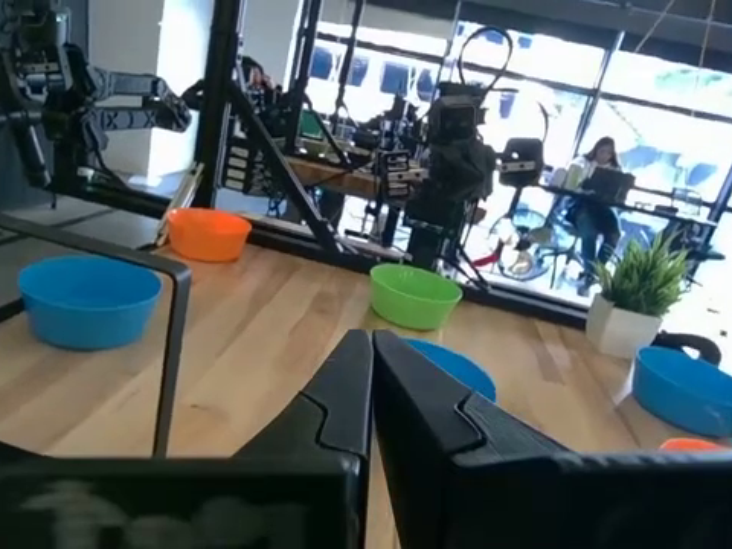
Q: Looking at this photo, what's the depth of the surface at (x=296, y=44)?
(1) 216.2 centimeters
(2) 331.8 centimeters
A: 2
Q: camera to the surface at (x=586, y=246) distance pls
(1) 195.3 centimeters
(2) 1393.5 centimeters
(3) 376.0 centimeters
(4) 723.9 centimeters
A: 3
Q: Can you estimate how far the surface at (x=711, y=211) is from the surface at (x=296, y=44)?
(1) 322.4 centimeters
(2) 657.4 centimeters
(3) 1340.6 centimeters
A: 1
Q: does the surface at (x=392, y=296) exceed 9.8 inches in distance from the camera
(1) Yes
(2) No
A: 1
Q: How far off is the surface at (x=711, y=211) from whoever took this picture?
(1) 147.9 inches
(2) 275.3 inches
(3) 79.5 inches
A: 1
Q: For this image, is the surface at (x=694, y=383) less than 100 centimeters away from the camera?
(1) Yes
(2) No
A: 1
